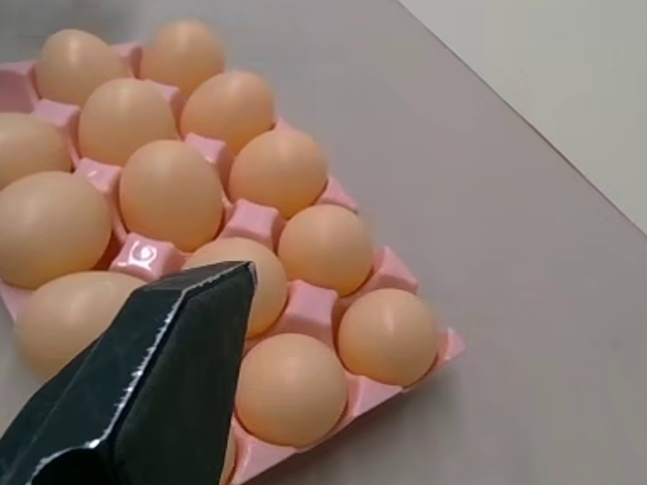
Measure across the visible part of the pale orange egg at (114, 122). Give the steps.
Real size ≈ 4.2 cm
Endpoints: (78, 140), (164, 99)
Size in the image = √((164 - 78)² + (140 - 99)²) = 95 px
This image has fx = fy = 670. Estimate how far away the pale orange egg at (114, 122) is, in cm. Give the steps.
Distance from the camera = focal length × real size / size in the image = 670 × 4.2 / 95 = 29.6 cm
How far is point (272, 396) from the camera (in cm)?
22.5
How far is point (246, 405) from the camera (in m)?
0.227
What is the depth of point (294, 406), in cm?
22.4
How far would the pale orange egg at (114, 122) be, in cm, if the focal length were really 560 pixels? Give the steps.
Distance from the camera = focal length × real size / size in the image = 560 × 4.2 / 95 = 24.8 cm
